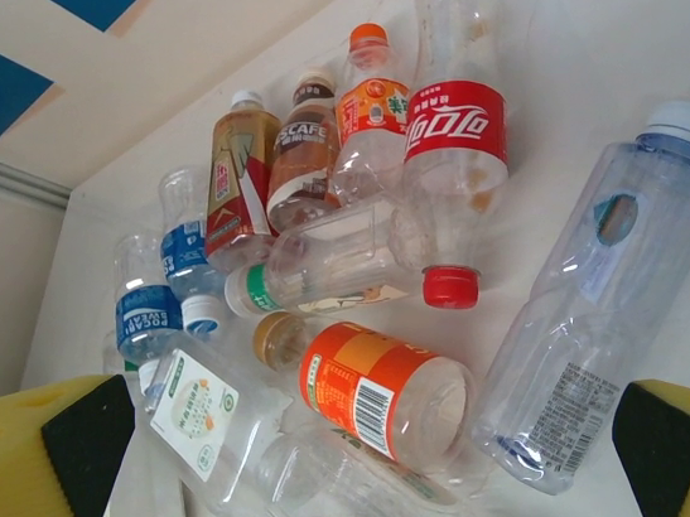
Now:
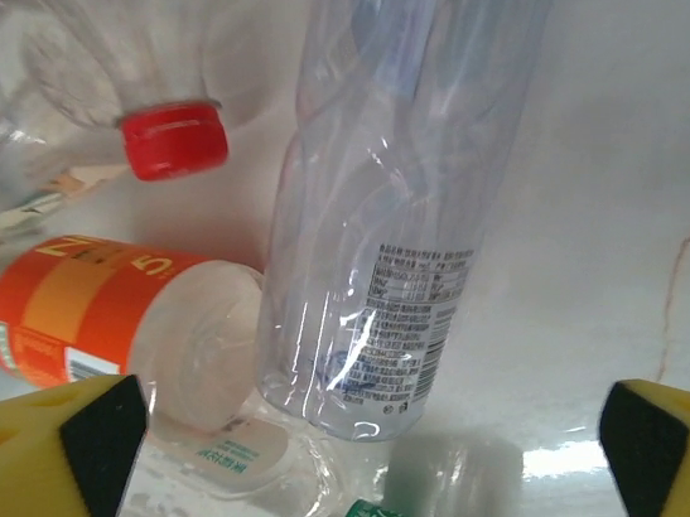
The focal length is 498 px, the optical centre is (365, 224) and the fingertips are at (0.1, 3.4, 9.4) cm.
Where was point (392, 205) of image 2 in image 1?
[578, 345]
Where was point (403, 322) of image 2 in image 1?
[570, 410]
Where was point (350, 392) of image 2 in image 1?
[528, 444]
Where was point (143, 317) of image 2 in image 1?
[413, 373]
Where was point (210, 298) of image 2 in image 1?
[442, 380]
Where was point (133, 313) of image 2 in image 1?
[406, 369]
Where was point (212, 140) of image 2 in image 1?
[473, 292]
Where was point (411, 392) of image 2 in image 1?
[564, 461]
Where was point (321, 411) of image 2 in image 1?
[507, 453]
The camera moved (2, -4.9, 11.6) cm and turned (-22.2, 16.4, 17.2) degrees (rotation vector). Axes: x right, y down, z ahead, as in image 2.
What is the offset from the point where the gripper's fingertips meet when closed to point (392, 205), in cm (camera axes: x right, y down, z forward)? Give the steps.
In image 1: (578, 345)
Lens distortion: small
Corrected for the turn = (578, 345) rotated by (22.2, -16.4, -17.2) degrees = (420, 106)
Disparity in y = 106 - 205 = -99 px
Pixels from centre = 106 - 224 = -118 px
Depth = (focal length · move down - pixels from centre · move ahead) / disparity = (498 · (-4.9) - (-118) · 11.6) / (-99) = (-2440.2 - (-1368.8)) / (-99) = -1071.4 / (-99) = 10.8 cm
Right of the camera = (x - centre x) · depth / focal length = (392 - 365) · 10.8 / 498 = 0.6 cm
Down from the camera = (y - centre y) · depth / focal length = (205 - 224) · 10.8 / 498 = -0.4 cm
Offset = (right, down, depth) - fingertips = (0.6, -0.4, 10.8) - (0.1, 3.4, 9.4) = (0.5, -3.8, 1.4) cm
Between the fingers? no
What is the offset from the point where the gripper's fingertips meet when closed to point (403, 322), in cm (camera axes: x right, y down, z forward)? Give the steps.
In image 1: (570, 410)
Lens distortion: small
Corrected for the turn = (570, 410) rotated by (22.2, -16.4, -17.2) degrees = (425, 165)
Disparity in y = 165 - 322 = -157 px
Pixels from centre = 165 - 224 = -59 px
Depth = (focal length · move down - pixels from centre · move ahead) / disparity = (498 · (-4.9) - (-59) · 11.6) / (-157) = (-2440.2 - (-684.4)) / (-157) = -1755.8 / (-157) = 11.2 cm
Right of the camera = (x - centre x) · depth / focal length = (403 - 365) · 11.2 / 498 = 0.9 cm
Down from the camera = (y - centre y) · depth / focal length = (322 - 224) · 11.2 / 498 = 2.2 cm
Offset = (right, down, depth) - fingertips = (0.9, 2.2, 11.2) - (0.1, 3.4, 9.4) = (0.8, -1.2, 1.8) cm
Between the fingers? no
